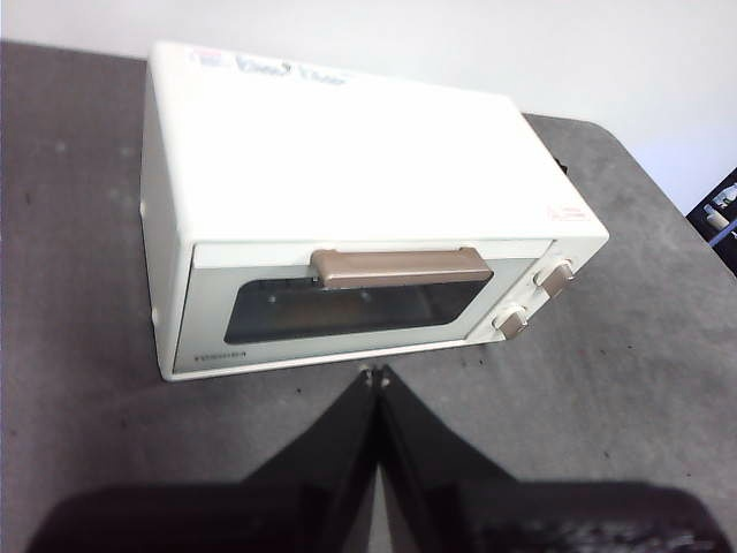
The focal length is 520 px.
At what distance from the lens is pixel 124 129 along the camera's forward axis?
2.007 feet

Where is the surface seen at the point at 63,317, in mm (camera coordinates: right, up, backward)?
(-267, -34, -448)

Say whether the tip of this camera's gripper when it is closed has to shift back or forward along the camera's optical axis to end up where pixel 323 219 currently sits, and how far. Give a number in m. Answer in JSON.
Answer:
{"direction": "forward", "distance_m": 0.216}

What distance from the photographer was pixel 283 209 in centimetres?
33.1

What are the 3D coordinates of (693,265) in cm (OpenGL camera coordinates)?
(52.9, 1.9, -87.8)

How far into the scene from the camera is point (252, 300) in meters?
0.37

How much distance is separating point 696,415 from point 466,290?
0.40 meters

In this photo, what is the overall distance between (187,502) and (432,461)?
0.134 ft

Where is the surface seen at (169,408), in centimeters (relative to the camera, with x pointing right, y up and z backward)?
(-17.0, -10.8, -43.2)

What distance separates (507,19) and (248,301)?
0.66 metres

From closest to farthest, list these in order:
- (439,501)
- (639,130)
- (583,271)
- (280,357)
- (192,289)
(439,501)
(192,289)
(280,357)
(583,271)
(639,130)

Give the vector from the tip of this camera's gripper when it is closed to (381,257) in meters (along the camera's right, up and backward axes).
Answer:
(0.002, 0.043, -0.231)

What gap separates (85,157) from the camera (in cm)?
56.5

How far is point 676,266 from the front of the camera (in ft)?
2.81

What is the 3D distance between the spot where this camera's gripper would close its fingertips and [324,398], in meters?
0.38

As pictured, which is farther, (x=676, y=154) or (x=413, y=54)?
(x=676, y=154)

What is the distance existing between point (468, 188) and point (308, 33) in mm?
446

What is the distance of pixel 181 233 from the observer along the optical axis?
298mm

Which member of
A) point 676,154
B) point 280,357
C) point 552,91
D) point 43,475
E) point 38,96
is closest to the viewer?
point 43,475

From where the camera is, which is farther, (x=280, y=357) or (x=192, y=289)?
(x=280, y=357)

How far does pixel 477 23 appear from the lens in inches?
31.04

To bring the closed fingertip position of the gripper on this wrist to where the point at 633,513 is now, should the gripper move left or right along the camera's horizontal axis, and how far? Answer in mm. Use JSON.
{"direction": "right", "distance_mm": 25}

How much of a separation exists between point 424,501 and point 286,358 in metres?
0.40

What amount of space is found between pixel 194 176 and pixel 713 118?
3.950 ft

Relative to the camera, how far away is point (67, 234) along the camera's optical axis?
499mm

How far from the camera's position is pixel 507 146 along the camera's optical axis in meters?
0.48

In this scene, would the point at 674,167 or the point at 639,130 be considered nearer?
the point at 639,130
